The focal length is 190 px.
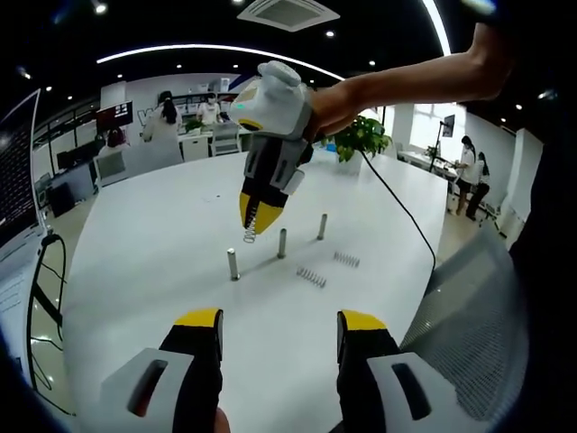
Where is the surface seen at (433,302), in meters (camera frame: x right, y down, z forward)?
(0.311, 0.162, 0.282)

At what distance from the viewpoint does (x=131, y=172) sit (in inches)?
33.92

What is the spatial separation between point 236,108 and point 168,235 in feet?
1.129

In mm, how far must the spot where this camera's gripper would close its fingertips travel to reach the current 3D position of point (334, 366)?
144

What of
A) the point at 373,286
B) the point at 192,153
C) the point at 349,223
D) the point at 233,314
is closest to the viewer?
the point at 233,314

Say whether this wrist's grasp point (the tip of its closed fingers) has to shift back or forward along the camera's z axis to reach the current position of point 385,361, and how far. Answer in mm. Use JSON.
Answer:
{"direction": "back", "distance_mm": 64}

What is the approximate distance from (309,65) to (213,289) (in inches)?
225.08

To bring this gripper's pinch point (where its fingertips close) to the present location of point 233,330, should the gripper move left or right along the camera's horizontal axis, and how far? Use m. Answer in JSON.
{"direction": "left", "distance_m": 0.071}

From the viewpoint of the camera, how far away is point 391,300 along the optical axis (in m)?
0.265

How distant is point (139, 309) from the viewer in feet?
0.698

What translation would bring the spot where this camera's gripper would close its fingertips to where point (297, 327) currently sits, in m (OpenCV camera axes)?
(0.015, 0.080, 0.115)

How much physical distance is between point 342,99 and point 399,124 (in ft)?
19.286

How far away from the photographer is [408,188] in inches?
32.18

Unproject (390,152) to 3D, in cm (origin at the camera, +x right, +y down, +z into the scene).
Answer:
(191.0, -130.2, 284.2)

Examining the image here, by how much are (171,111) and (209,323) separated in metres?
2.535

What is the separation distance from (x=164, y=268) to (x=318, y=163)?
3.126ft

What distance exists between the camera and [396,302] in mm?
261

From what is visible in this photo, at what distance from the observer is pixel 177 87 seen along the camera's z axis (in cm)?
364.5

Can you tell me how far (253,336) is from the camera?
21.5 centimetres

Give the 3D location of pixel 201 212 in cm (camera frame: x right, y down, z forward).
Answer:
(-22.3, -3.4, 48.3)

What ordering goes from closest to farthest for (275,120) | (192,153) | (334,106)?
(275,120)
(334,106)
(192,153)

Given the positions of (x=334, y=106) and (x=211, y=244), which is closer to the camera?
(x=334, y=106)

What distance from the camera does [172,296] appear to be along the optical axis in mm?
250

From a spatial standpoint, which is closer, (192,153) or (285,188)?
(285,188)

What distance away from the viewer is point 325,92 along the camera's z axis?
7.54 inches

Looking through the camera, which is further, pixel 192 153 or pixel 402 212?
pixel 192 153

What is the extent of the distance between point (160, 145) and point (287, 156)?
1.277 metres
